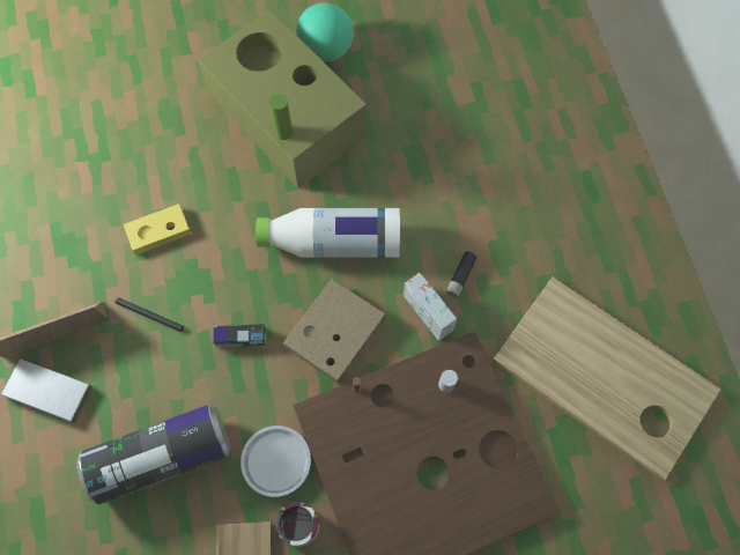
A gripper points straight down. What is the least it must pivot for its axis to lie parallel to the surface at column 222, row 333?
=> 90°
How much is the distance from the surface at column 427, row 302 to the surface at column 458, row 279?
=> 2.2 inches
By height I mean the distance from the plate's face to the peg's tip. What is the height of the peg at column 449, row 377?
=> 1.2 inches
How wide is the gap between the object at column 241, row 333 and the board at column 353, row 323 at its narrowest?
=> 0.8 inches
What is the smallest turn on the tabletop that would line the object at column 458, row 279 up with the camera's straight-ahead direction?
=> 26°
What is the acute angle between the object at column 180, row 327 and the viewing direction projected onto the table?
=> 66°
